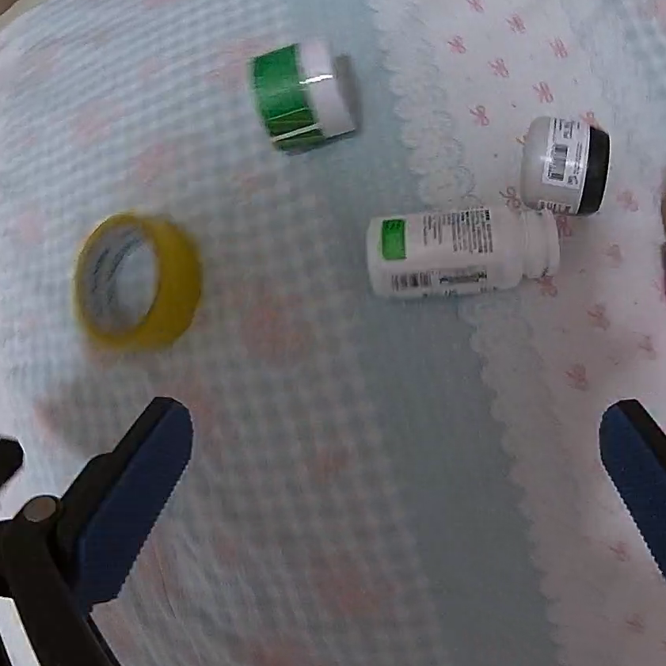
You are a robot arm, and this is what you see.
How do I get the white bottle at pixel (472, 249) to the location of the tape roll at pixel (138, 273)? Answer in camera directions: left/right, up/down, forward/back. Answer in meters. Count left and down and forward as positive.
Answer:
(+0.239, +0.015, +0.083)
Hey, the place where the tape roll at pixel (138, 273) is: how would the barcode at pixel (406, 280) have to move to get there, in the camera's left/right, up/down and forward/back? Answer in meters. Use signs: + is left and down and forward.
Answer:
(+0.204, -0.002, +0.073)
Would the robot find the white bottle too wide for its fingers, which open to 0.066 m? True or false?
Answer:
False.
